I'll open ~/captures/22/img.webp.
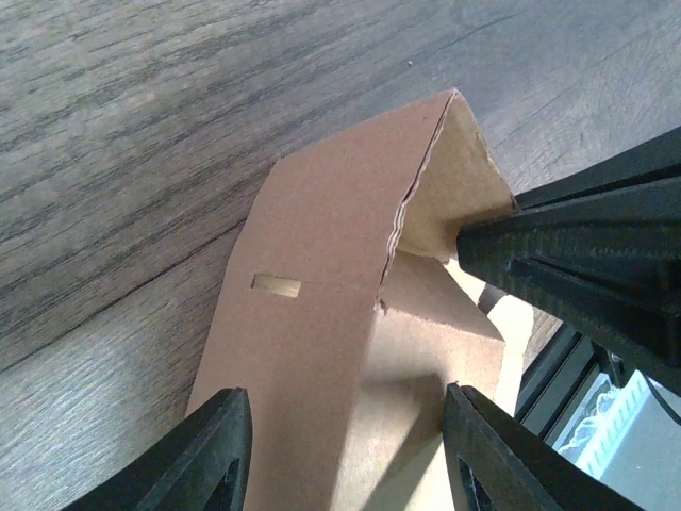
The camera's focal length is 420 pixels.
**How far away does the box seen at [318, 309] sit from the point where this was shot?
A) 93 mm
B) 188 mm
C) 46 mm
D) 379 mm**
A) 93 mm

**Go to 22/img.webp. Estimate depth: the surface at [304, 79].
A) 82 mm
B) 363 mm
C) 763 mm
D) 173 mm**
D) 173 mm

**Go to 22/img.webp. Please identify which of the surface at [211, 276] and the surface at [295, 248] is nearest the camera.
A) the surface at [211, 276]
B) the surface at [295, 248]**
B) the surface at [295, 248]

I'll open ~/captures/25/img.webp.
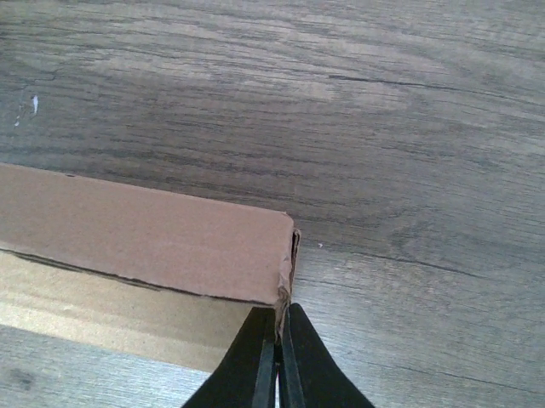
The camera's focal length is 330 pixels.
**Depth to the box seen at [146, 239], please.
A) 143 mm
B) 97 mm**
B) 97 mm

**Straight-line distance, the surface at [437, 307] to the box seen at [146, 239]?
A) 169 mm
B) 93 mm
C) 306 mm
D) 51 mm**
A) 169 mm

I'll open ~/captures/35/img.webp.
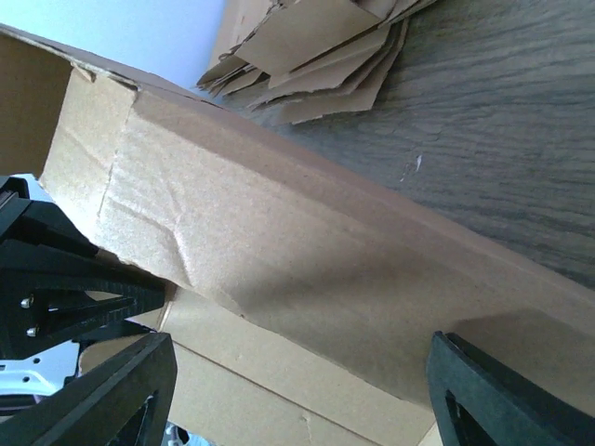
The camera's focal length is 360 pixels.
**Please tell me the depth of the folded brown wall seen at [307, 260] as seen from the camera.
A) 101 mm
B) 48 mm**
A) 101 mm

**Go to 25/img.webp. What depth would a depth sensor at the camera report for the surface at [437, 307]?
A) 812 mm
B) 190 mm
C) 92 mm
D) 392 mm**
B) 190 mm

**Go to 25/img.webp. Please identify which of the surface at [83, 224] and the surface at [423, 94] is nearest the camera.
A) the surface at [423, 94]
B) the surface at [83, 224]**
B) the surface at [83, 224]

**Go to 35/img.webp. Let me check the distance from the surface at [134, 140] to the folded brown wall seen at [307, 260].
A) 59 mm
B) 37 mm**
A) 59 mm

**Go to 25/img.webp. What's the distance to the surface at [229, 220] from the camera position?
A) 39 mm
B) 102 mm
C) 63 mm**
B) 102 mm

